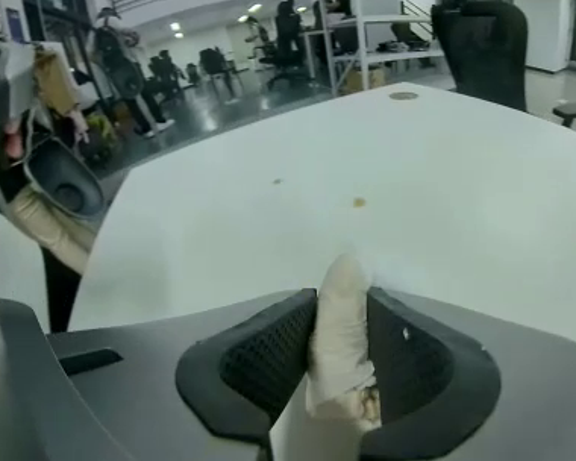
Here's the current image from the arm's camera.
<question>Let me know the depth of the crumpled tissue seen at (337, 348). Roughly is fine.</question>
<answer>The depth is 11 cm.</answer>
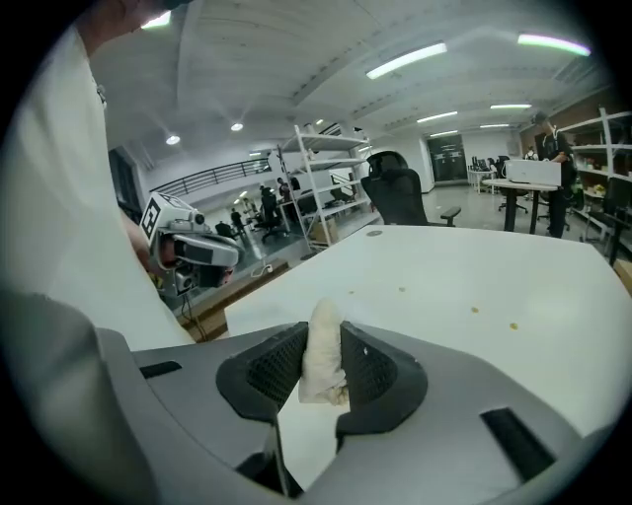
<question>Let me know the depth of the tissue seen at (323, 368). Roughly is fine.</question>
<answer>The depth is 8 cm.</answer>
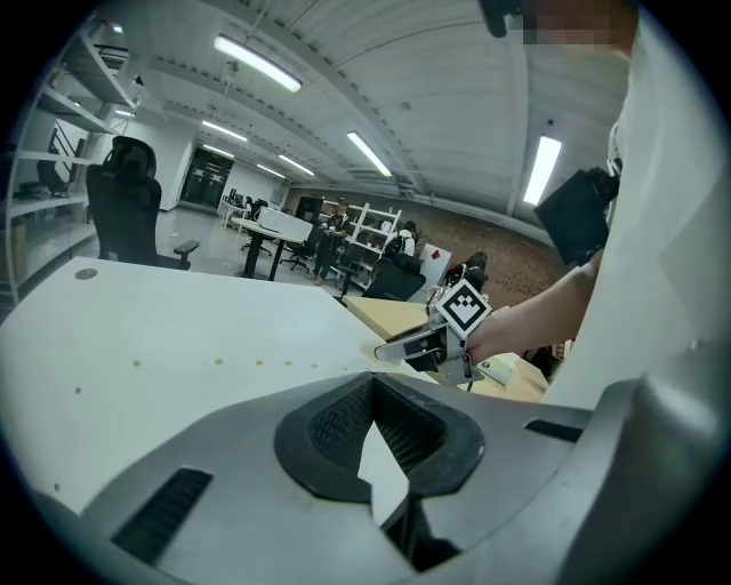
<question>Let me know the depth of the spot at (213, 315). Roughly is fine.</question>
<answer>The depth is 26 cm.</answer>
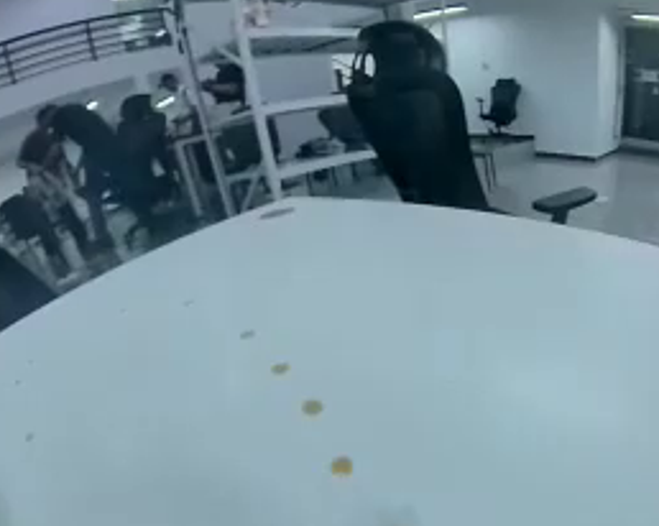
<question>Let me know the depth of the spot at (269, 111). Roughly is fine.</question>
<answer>The depth is 223 cm.</answer>
